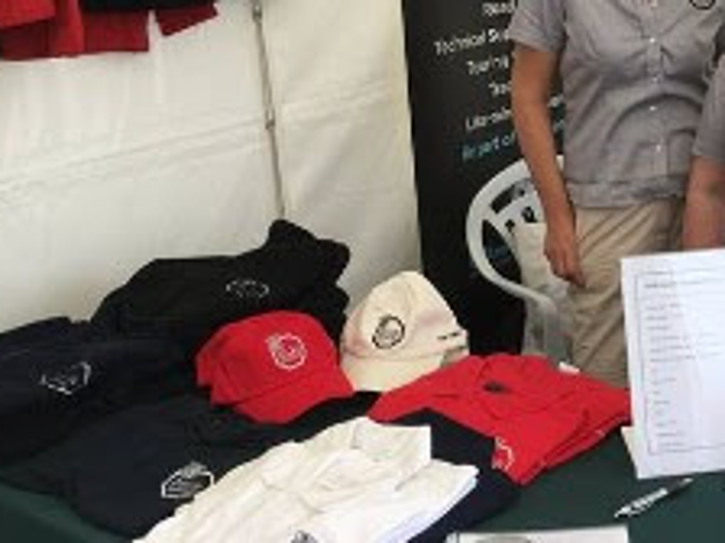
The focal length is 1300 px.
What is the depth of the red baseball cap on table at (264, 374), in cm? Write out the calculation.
Edge pixels: (200, 387), (330, 336)
Physical size ≈ 21.6 cm
Size in the image = sqrt((330 - 200)^2 + (387 - 336)^2) = 140 px
Depth = focal length * physical size / size in the image = 1300 * 21.6 / 140 = 200.6 cm
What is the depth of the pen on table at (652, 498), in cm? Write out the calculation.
Edge pixels: (614, 519), (691, 479)
Physical size ≈ 10.4 cm
Size in the image = sqrt((691 - 614)^2 + (519 - 479)^2) = 87 px
Depth = focal length * physical size / size in the image = 1300 * 10.4 / 87 = 155.4 cm
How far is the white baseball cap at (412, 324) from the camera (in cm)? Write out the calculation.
Edge pixels: (342, 367), (454, 312)
Physical size ≈ 21.0 cm
Size in the image = sqrt((454 - 342)^2 + (367 - 312)^2) = 125 px
Depth = focal length * physical size / size in the image = 1300 * 21.0 / 125 = 218.4 cm
